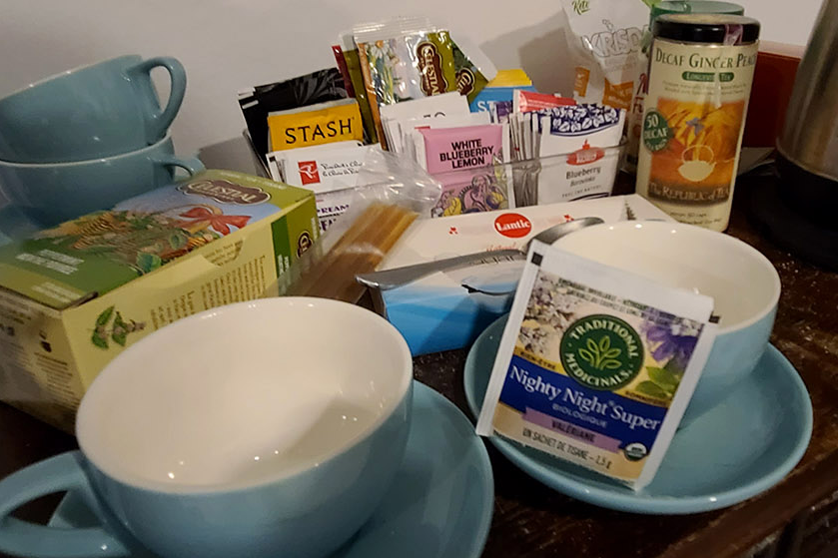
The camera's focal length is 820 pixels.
**Question:** Does a 0.05 metres opening suffice to grasp the tea bag packet located at (597,364) across its width?
**Answer:** Nope

**Question:** Compare the stacked blue cup located at (84,138) with the tea bag packet located at (597,364): which one is closer to the camera?
**Answer:** The tea bag packet

